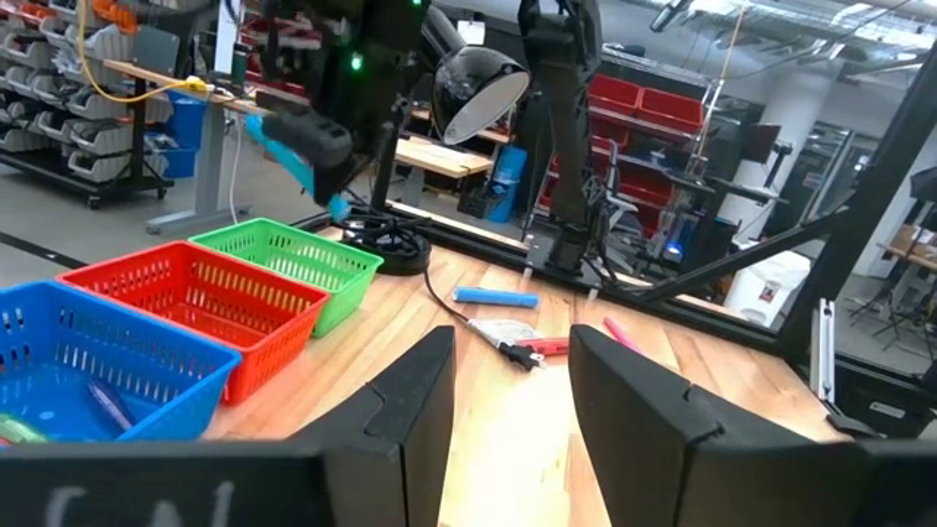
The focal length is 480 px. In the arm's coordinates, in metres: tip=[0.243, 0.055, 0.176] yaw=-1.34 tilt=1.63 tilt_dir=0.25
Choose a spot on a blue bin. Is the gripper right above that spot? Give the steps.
Blue bin: at (76, 338)
Going straight down, the gripper lands: below the image
Error right in the image ≈ -0.244 m
Error up in the image ≈ 0.188 m
Image right, in the arm's axes = (cos(yaw), sin(yaw)) = (cos(-1.34), sin(-1.34)) = (0.229, -0.973)
Image up, in the arm's axes = (-sin(yaw), cos(yaw)) = (0.973, 0.229)
Move = error right × image right + error up × image up = -0.244 × (0.229, -0.973) + 0.188 × (0.973, 0.229) = (0.127, 0.280) m
Goal = tip + move = (0.243, 0.055) + (0.127, 0.280) = (0.370, 0.335) m
Length of the move = √(0.127² + 0.280²) = 0.307 m
Lined up (within 0.02 m)? 0.307 ≥ 0.02, so no
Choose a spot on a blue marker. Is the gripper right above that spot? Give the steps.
Blue marker: at (340, 202)
Going straight down, the gripper lands: below the image
Error right in the image ≈ -0.125 m
Error up in the image ≈ 0.341 m
Image right, in the arm's axes = (cos(yaw), sin(yaw)) = (cos(-1.34), sin(-1.34)) = (0.229, -0.973)
Image up, in the arm's axes = (-sin(yaw), cos(yaw)) = (0.973, 0.229)
Move = error right × image right + error up × image up = -0.125 × (0.229, -0.973) + 0.341 × (0.973, 0.229) = (0.303, 0.200) m
Goal = tip + move = (0.243, 0.055) + (0.303, 0.200) = (0.546, 0.255) m
Length of the move = √(0.303² + 0.200²) = 0.363 m
Lined up (within 0.02 m)? 0.363 ≥ 0.02, so no
